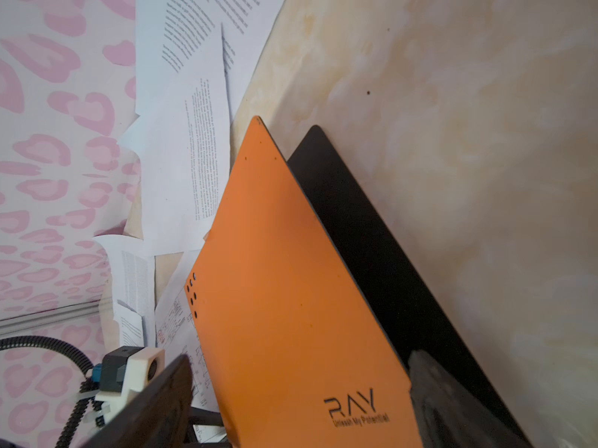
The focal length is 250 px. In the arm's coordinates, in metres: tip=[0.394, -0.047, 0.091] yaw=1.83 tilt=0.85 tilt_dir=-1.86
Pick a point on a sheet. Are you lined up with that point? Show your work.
Sheet: at (175, 24)
Spot straight below the gripper: (350, 332)
Offset right in the image ≈ -0.276 m
Offset up in the image ≈ 0.274 m
Image right, in the arm's axes = (cos(yaw), sin(yaw)) = (cos(1.83), sin(1.83)) = (-0.256, 0.967)
Image up, in the arm's axes = (-sin(yaw), cos(yaw)) = (-0.967, -0.256)
Move = offset right × image right + offset up × image up = -0.276 × (-0.256, 0.967) + 0.274 × (-0.967, -0.256) = (-0.194, -0.337) m
Target = tip + move = (0.394, -0.047) + (-0.194, -0.337) = (0.200, -0.384) m
Distance to move = √((-0.194)² + (-0.337)²) = 0.389 m
Lined up (within 0.02 m)? 0.389 ≥ 0.02, so no
